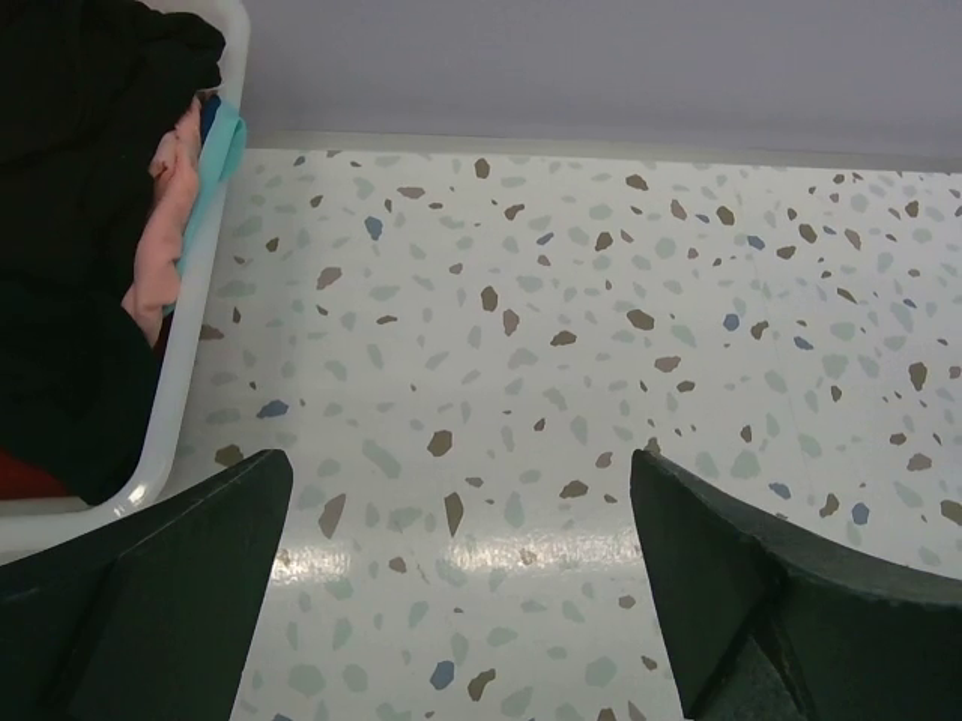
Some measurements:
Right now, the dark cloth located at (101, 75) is 11.4 inches from the gripper tips.
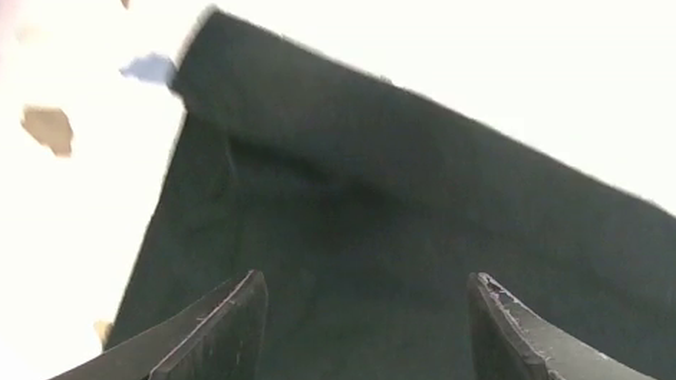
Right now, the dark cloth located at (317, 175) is 2.1 inches from the gripper tips.
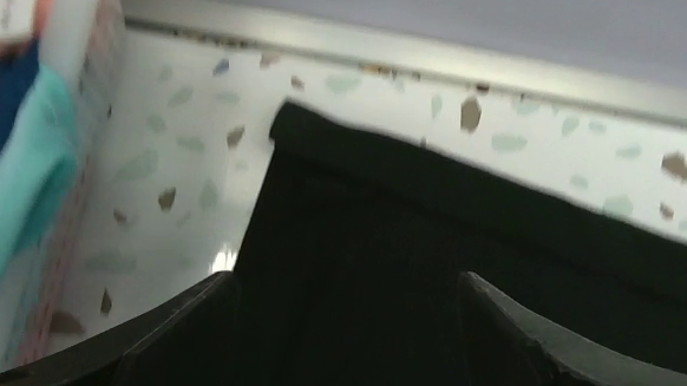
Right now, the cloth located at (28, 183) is 3.7 inches from the gripper tips.
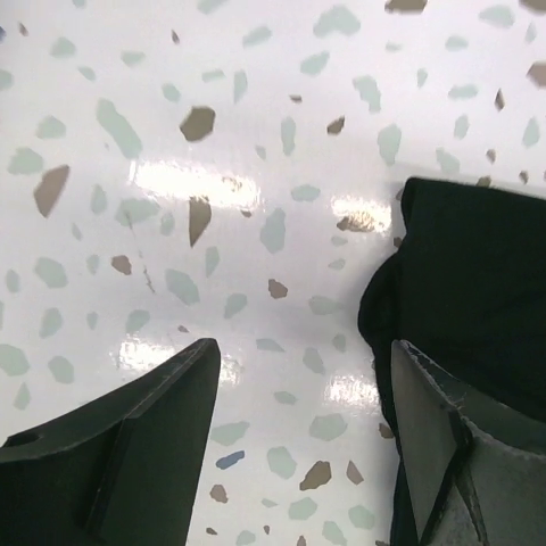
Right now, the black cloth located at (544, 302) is 5.2 inches from the gripper tips.
